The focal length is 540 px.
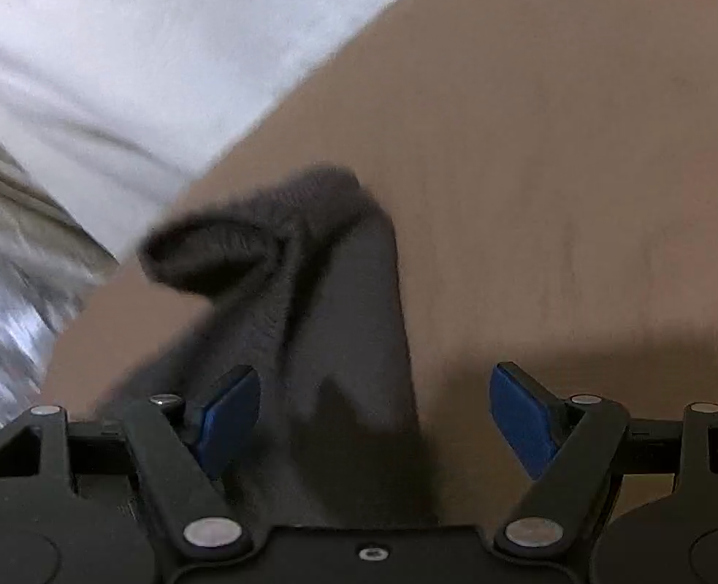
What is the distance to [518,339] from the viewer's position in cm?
20.4

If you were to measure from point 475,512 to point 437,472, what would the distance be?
0.03 m

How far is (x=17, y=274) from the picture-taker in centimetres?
127.9

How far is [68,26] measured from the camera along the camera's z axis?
0.64 metres

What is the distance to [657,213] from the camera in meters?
0.18

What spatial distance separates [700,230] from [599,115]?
78mm

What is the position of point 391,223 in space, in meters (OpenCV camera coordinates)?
(0.017, -0.036, 0.284)

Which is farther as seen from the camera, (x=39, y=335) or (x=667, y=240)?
(x=39, y=335)

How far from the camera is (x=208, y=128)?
0.73 m

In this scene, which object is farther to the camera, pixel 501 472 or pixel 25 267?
pixel 25 267

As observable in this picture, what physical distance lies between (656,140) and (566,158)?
4.3cm

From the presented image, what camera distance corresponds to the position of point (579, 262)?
7.69 inches

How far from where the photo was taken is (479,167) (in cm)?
25.9

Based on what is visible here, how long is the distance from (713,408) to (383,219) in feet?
0.69

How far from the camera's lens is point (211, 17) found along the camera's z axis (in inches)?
25.02

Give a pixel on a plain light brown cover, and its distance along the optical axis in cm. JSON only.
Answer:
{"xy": [673, 111], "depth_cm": 18.2}

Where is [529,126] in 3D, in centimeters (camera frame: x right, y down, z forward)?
(8.2, -7.9, 24.2)

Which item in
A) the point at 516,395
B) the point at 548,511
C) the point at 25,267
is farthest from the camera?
the point at 25,267
